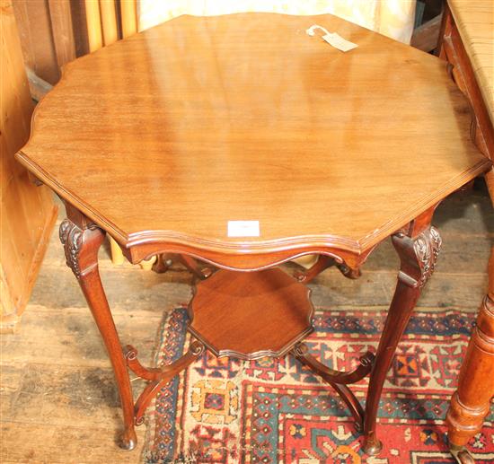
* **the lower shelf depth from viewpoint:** 2.1 metres
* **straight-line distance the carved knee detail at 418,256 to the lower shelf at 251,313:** 0.5 metres
